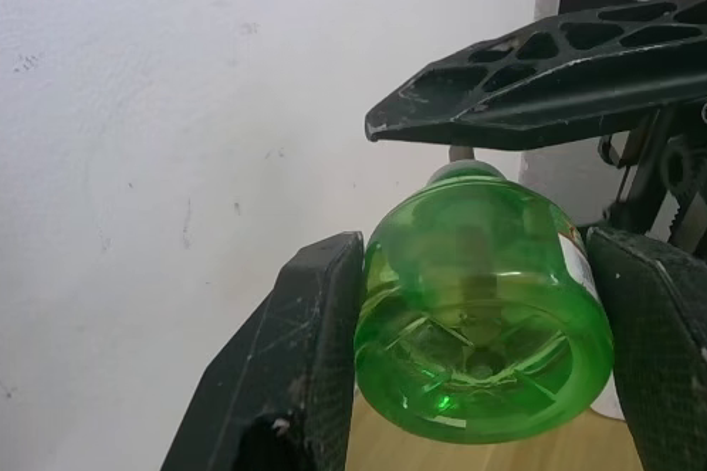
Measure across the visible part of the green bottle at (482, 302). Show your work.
Real span ~ 3.6 cm
Edge pixels: (362, 302), (599, 302)
Apparent span = 599 - 362 = 237 px
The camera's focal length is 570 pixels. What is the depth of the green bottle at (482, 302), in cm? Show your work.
Distance from the camera = focal length * real span / apparent span = 570 * 3.6 / 237 = 8.7 cm
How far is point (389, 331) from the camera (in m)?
0.089
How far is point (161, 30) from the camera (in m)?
0.315
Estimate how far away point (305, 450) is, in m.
0.060
